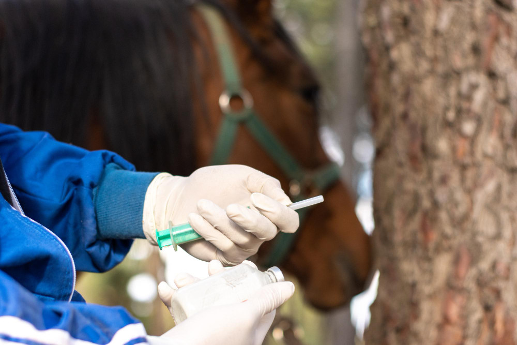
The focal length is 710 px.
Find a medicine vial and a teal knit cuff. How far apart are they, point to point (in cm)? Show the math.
Medicine vial: at (222, 289), depth: about 62.8 cm
Teal knit cuff: at (121, 202), depth: about 73.0 cm
Offset across the image: about 13.1 cm
Depth offset = 73.0 - 62.8 = 10.2 cm
Total distance = sqrt(offset across the image^2 + depth offset^2) = sqrt(13.1^2 + 10.2^2) = 16.6 cm
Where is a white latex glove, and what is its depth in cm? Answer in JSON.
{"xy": [219, 210], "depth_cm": 66.6}
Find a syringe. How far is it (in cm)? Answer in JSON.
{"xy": [192, 236], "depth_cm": 69.4}
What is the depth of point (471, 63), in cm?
85.2
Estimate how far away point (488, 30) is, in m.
0.843
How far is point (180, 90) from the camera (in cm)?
107.1
